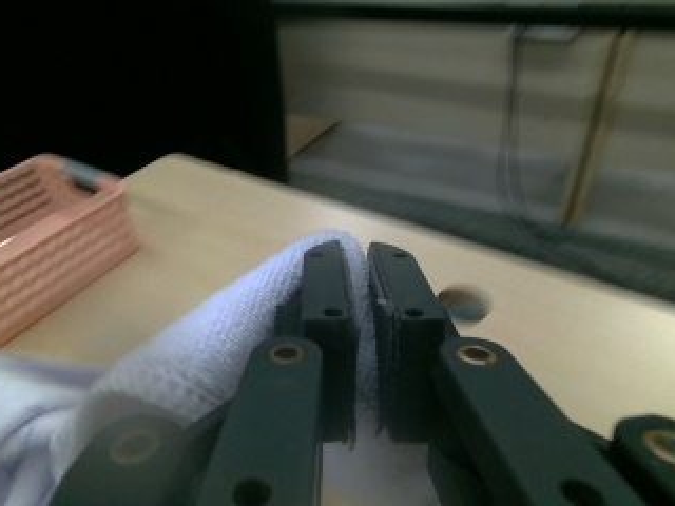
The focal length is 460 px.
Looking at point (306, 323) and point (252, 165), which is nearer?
point (306, 323)

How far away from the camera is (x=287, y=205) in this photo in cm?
59.9

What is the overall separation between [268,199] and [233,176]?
0.314 ft

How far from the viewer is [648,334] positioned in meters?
0.39

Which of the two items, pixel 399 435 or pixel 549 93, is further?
pixel 549 93

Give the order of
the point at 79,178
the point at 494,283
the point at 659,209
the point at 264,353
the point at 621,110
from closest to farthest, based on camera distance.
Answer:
the point at 264,353
the point at 494,283
the point at 79,178
the point at 621,110
the point at 659,209

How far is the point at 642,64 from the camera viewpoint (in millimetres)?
1170

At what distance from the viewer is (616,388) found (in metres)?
0.35

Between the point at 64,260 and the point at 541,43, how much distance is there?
4.187 feet

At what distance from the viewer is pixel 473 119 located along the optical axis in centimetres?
148.0

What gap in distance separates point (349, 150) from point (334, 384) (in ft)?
6.81

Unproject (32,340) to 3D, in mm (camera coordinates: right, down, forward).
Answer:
(-310, 89, 449)

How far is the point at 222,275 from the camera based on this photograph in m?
0.50

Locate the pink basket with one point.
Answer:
(5, 254)

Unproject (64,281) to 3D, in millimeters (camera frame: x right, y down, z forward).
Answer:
(-296, 31, 480)

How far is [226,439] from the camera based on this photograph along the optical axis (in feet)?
0.17

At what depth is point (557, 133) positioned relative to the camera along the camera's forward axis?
1.37m

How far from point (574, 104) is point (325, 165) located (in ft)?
3.30
